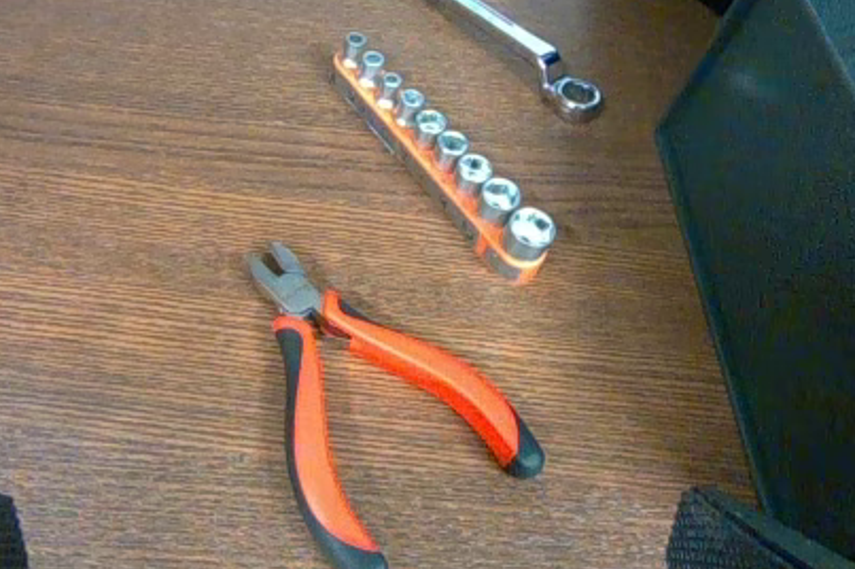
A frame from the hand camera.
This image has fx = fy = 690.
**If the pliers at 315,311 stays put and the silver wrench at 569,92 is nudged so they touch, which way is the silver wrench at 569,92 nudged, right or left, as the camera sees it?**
left

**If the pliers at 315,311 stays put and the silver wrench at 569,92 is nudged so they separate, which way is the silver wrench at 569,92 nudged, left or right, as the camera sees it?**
right

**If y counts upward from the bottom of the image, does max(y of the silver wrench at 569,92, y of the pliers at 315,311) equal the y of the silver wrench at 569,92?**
yes

